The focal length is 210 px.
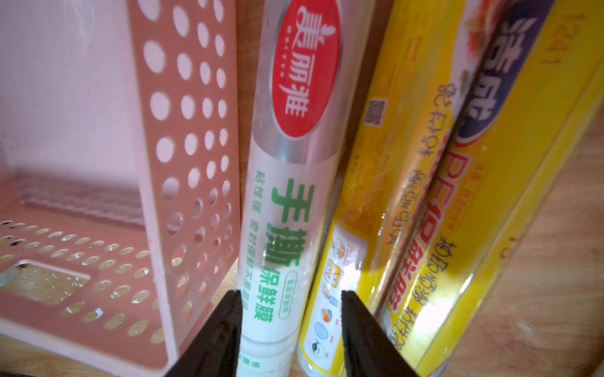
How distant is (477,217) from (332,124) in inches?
2.91

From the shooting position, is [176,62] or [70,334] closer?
[176,62]

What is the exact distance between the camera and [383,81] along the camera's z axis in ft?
0.307

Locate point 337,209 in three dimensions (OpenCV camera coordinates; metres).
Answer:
(0.023, 0.013, 0.119)

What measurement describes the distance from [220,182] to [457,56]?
12.2cm

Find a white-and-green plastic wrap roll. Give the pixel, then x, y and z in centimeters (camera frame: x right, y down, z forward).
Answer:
(288, 202), at (-0.4, 0.8, 9.9)

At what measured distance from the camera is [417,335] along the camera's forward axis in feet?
0.375

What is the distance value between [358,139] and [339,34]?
4.4 cm

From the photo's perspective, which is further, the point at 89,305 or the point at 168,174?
the point at 89,305

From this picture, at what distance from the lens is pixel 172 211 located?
0.085 metres

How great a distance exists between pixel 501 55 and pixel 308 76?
0.255 ft

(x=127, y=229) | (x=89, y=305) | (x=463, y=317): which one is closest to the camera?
(x=463, y=317)

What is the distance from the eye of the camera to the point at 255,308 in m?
0.119

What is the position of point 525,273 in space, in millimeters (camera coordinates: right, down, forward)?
(141, 51, 129)

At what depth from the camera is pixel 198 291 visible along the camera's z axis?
0.368 feet

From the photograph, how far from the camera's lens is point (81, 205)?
19.5 cm

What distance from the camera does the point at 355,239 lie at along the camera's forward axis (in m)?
0.108

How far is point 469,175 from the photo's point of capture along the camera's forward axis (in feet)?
0.305
